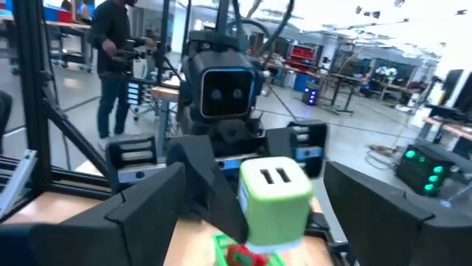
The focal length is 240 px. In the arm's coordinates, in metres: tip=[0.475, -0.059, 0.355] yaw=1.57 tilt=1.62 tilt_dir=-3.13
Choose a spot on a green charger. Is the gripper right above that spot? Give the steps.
Green charger: at (276, 189)
Where the gripper would land: (253, 193)
Gap right in the image ≈ 0.010 m
Gap up in the image ≈ -0.001 m
Image right, in the arm's axes = (cos(yaw), sin(yaw)) = (cos(1.57), sin(1.57)) = (0.001, 1.000)
Image up, in the arm's axes = (-sin(yaw), cos(yaw)) = (-1.000, 0.001)
Move = gap right × image right + gap up × image up = 0.010 × (0.001, 1.000) + (-0.001) × (-1.000, 0.001) = (0.001, 0.010) m
Target = tip + move = (0.475, -0.059) + (0.001, 0.010) = (0.476, -0.049) m
Length of the move = √(0.001² + 0.010²) = 0.010 m
Lined up (within 0.02 m)? 0.010 < 0.02, so yes
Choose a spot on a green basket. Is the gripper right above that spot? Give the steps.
Green basket: at (220, 247)
Where the gripper would land: (253, 193)
Gap right in the image ≈ 0.019 m, after correcting for the viewing angle (in raw pixels, the point is left of the landing spot)
Gap up in the image ≈ 0.298 m, after correcting for the viewing angle (in raw pixels, the point is below the landing spot)
Image right, in the arm's axes = (cos(yaw), sin(yaw)) = (cos(1.57), sin(1.57)) = (0.001, 1.000)
Image up, in the arm's axes = (-sin(yaw), cos(yaw)) = (-1.000, 0.001)
Move = gap right × image right + gap up × image up = 0.019 × (0.001, 1.000) + 0.298 × (-1.000, 0.001) = (-0.298, 0.019) m
Target = tip + move = (0.475, -0.059) + (-0.298, 0.019) = (0.177, -0.040) m
Length of the move = √((-0.298)² + 0.019²) = 0.299 m
Lined up (within 0.02 m)? 0.299 ≥ 0.02, so no
